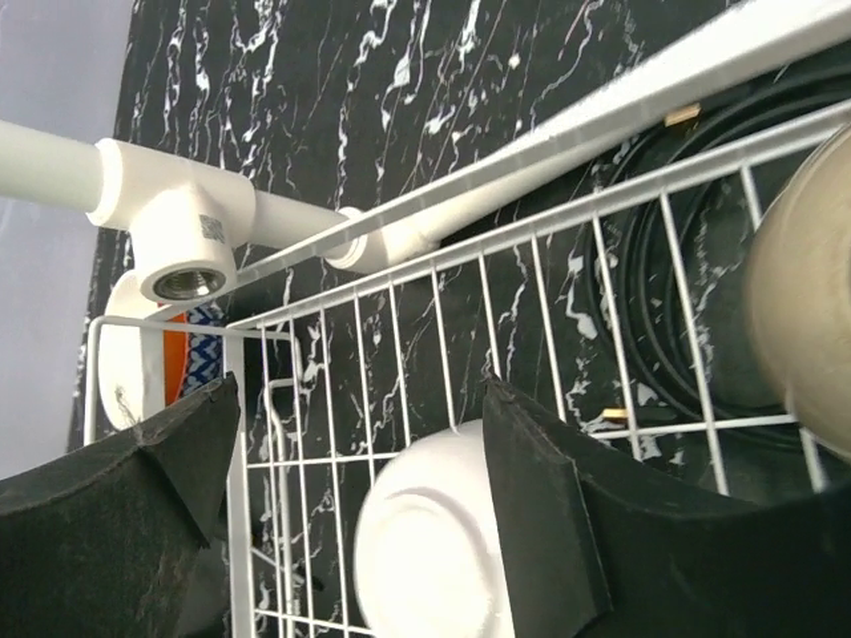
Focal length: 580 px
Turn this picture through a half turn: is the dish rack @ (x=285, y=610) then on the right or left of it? Right
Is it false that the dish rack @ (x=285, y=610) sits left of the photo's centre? No
